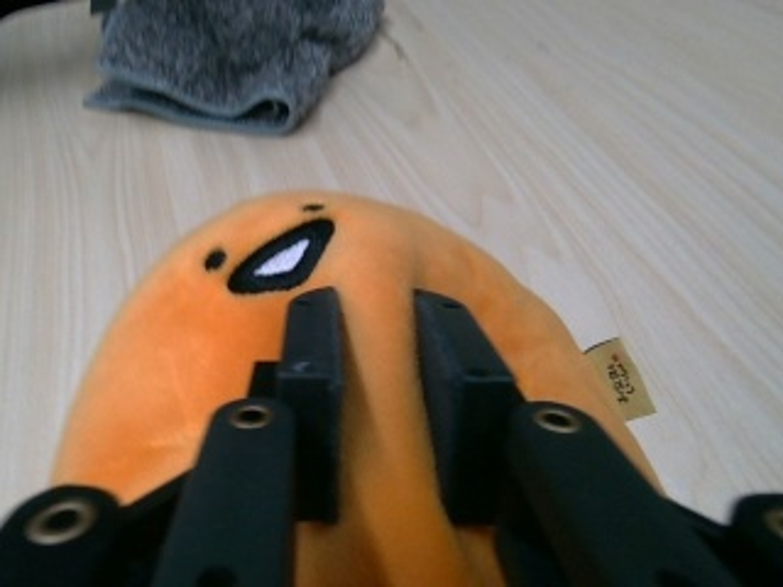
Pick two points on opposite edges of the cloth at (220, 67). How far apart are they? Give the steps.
True span ≈ 13.8 cm
Opposite edges: (101, 67), (343, 67)
Span in the image = 343 − 101 = 242 px
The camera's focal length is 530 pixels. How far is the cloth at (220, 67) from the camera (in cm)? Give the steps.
Depth = focal length × true span ÷ span in the image = 530 × 13.8 ÷ 242 = 30.2 cm
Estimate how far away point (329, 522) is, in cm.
7.4
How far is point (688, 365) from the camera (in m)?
0.188
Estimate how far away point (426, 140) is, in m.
0.280
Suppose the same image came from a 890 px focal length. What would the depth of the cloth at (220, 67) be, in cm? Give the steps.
Depth = focal length × true span ÷ span in the image = 890 × 13.8 ÷ 242 = 50.8 cm
